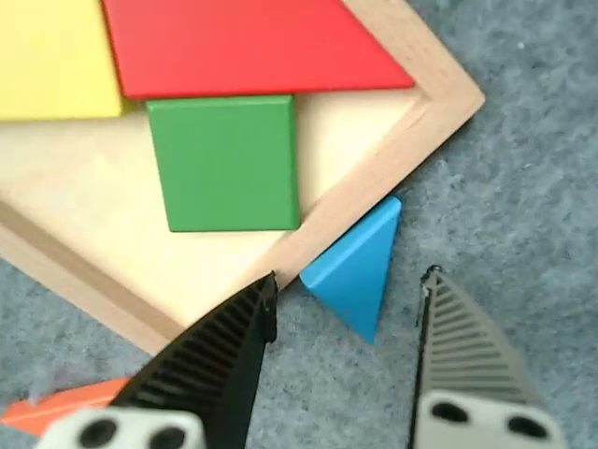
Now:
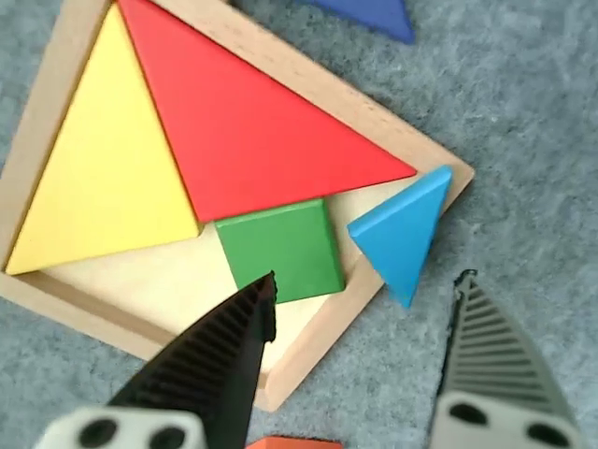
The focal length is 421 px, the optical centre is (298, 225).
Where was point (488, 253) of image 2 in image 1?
[456, 219]
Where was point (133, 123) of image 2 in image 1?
out of view
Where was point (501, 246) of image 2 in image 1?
[473, 214]
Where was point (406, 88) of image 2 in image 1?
out of view
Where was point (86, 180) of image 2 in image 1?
out of view
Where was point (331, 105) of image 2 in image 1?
out of view
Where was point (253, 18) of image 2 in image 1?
out of view
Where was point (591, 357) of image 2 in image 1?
hidden
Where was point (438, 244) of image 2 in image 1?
[404, 188]
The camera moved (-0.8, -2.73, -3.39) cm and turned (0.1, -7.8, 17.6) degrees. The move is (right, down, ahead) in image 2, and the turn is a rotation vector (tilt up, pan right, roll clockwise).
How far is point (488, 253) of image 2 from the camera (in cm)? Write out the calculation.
Same point in image 1: (456, 219)
Lens distortion: small
Corrected for the turn = (456, 219) rotated by (-0.1, 7.8, -17.6) degrees = (514, 160)
Parallax in y = 160 - 253 = -93 px
Pixels from centre = 160 - 225 = -65 px
Depth = (focal length * move down - pixels from centre * move ahead) / parallax = (421 * (-2.73) - (-65) * (-3.39)) / (-93) = (-1149.33 - 220.35) / (-93) = -1369.68 / (-93) = 14.7 cm
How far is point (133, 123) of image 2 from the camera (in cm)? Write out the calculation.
Same point in image 1: out of view, so can't triangulate
Depth ≈ 11.9 cm
